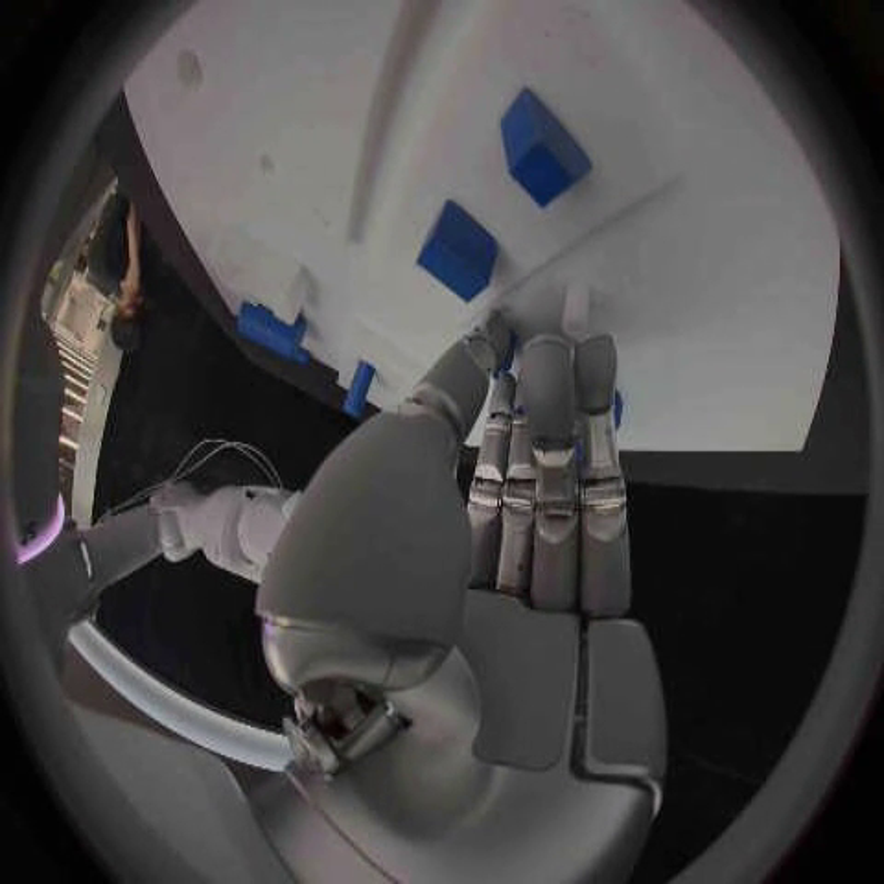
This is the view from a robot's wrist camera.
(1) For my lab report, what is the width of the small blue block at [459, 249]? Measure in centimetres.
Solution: 2.0 centimetres
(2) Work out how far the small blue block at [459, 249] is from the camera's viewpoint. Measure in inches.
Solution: Looks like 2.6 inches.
